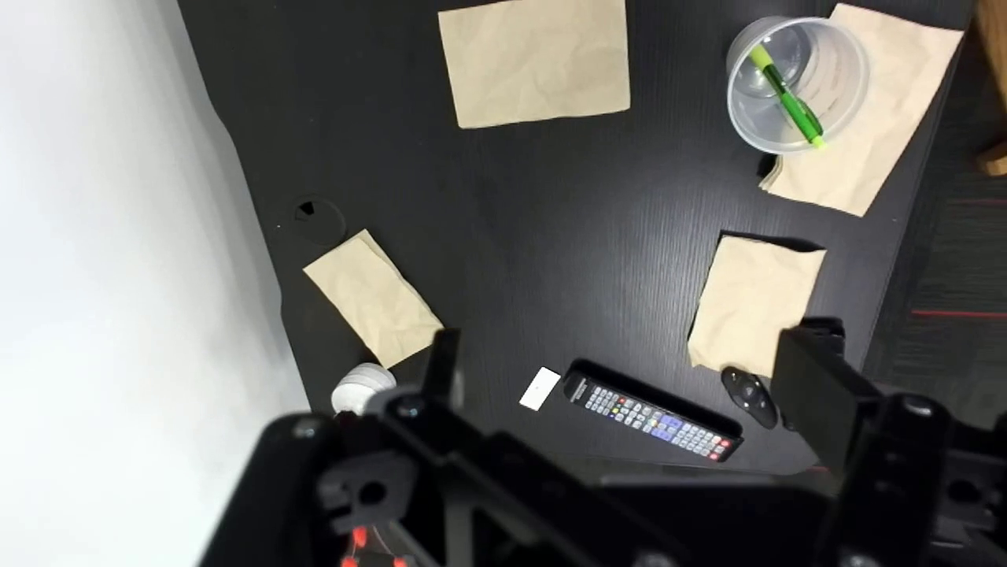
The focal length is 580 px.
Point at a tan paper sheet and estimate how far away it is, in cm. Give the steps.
Pixel: (536, 56)
Edge pixels: (448, 69), (626, 49)
Apparent span = √((626 - 448)² + (69 - 49)²) = 179 px
Physical span ≈ 16.4 cm
Depth = focal length × physical span / apparent span = 580 × 16.4 / 179 = 53.1 cm
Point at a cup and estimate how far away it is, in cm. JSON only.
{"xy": [816, 52], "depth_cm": 47.0}
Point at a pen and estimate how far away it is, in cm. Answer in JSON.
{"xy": [802, 116], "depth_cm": 42.1}
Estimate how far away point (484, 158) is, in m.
0.584
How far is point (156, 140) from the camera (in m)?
0.631
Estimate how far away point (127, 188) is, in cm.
59.9
